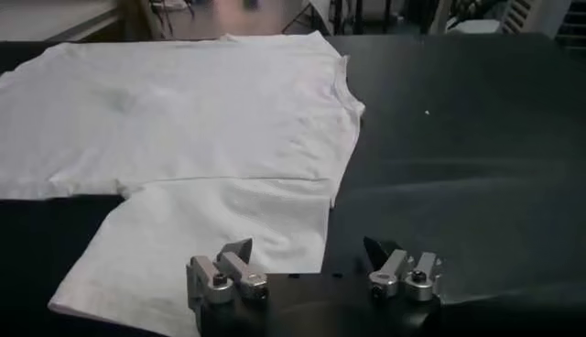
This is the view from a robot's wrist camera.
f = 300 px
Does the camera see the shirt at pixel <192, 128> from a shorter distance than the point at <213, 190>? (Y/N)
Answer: N
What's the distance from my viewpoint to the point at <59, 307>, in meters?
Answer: Depth: 0.219 m.
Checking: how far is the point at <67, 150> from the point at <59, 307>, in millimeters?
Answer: About 226 mm.
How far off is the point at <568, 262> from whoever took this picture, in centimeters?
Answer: Its depth is about 23.1 cm.
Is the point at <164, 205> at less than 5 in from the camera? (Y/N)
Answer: N
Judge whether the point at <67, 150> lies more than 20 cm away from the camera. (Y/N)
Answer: Y
